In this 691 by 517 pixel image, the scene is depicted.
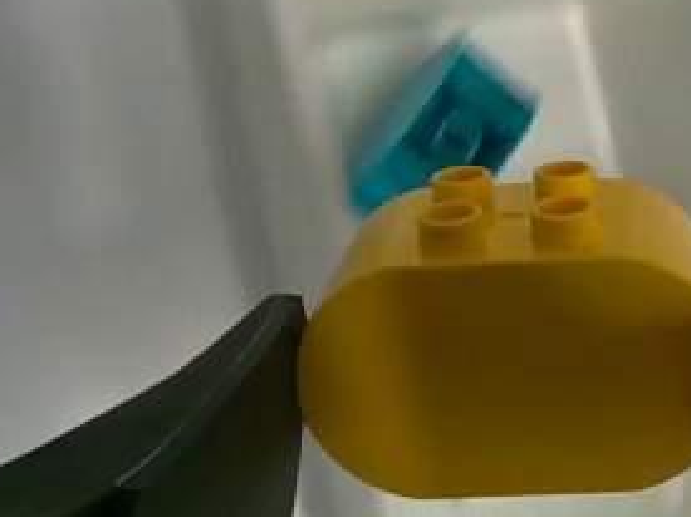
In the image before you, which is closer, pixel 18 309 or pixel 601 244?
pixel 601 244

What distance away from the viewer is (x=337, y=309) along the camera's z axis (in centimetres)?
13.6

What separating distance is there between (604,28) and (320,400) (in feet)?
0.758

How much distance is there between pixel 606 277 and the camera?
0.415 feet

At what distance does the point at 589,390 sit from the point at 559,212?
0.081ft

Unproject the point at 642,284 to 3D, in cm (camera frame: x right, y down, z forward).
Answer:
(3.9, 0.4, 12.6)

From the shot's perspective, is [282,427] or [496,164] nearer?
[282,427]

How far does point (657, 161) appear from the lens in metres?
0.323

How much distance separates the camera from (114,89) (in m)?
0.301

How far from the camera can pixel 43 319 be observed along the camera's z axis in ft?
0.980

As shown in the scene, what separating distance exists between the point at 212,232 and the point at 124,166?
3.1 cm

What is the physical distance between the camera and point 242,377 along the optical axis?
115mm

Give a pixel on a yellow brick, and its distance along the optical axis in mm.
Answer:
(518,392), 134 mm

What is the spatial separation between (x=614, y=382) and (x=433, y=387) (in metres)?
0.025

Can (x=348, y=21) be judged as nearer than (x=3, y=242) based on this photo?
No

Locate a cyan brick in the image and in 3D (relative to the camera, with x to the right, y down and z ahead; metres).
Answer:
(428, 129), at (0.024, -0.037, 0.283)

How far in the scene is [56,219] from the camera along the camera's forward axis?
29.9 centimetres

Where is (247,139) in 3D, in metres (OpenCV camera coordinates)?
(-0.029, -0.036, 0.308)

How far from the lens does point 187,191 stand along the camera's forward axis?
308mm
